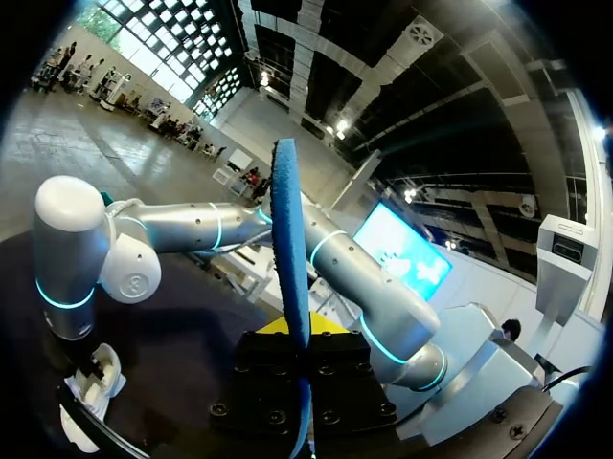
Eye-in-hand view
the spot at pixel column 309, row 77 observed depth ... 5.2 m
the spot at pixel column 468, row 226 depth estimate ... 5.7 m
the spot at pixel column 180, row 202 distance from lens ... 3.3 m
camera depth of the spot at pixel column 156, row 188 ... 3.0 m
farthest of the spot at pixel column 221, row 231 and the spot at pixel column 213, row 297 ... the spot at pixel column 213, row 297
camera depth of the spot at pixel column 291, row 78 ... 5.8 m
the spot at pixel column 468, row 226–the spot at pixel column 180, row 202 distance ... 8.7 m
